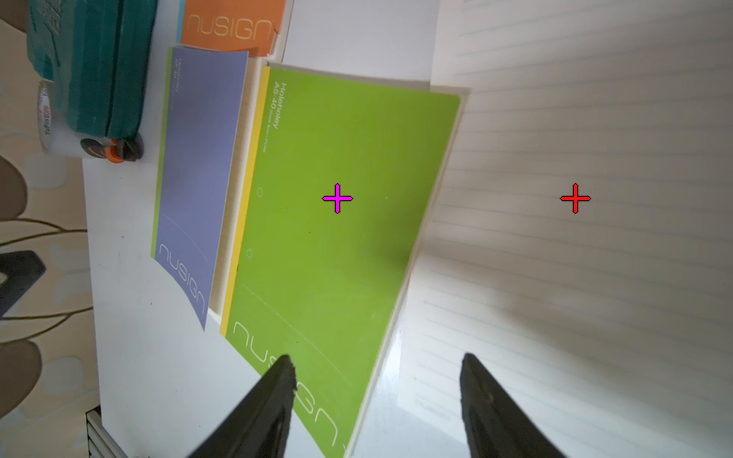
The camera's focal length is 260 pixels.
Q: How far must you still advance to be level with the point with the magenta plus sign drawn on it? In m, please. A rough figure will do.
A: Roughly 0.09m ahead of the tips.
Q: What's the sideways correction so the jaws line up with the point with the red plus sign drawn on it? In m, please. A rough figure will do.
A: It comes to 0.08m right.
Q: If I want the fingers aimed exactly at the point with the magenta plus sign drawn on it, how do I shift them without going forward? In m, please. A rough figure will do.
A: Move 0.02m left and 0.03m up.
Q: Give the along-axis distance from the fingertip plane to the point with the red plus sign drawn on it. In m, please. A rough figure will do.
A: Close to 0.04m.
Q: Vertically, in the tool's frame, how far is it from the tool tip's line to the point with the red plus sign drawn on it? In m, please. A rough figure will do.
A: Approximately 0.05m up.
